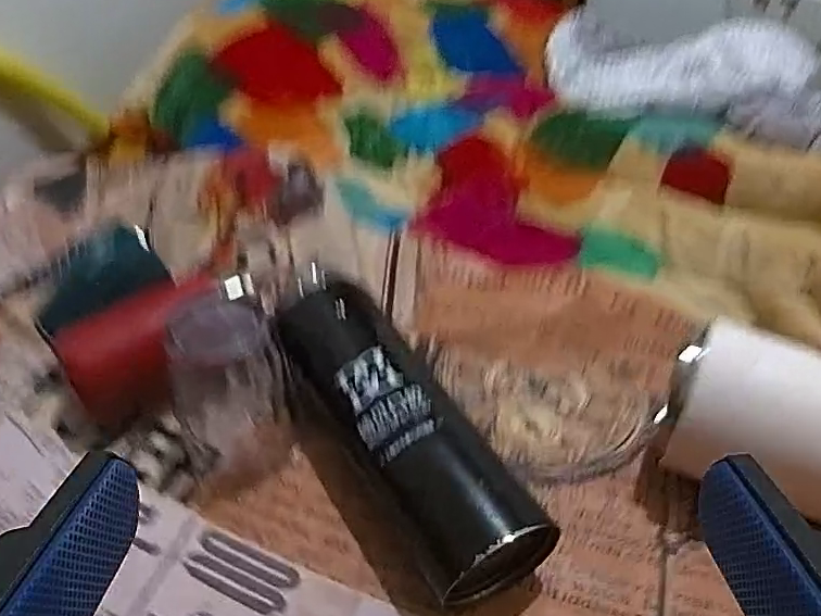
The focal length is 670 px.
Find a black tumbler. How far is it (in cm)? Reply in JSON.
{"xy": [405, 437], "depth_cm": 30.4}
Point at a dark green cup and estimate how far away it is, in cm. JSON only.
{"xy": [108, 267], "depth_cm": 40.0}
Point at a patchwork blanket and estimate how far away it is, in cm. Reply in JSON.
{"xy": [488, 142], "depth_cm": 76.9}
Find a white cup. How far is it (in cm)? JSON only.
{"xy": [792, 413], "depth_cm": 28.6}
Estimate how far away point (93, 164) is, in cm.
88.1
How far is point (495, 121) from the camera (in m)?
0.829
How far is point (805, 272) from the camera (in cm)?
58.1
